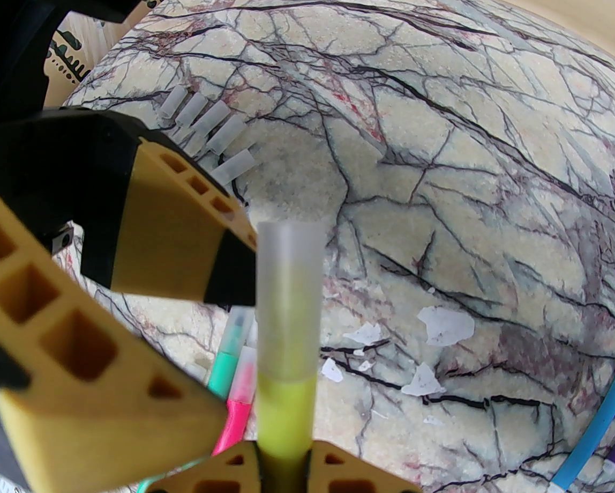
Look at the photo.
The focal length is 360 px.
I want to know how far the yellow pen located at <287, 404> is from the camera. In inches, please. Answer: 3.0 in
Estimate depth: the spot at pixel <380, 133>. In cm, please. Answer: 26.1 cm
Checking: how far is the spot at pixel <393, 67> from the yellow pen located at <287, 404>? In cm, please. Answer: 29.5 cm
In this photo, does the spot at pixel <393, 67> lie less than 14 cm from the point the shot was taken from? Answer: no
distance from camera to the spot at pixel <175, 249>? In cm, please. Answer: 11.1 cm
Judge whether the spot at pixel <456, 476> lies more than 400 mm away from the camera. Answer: no
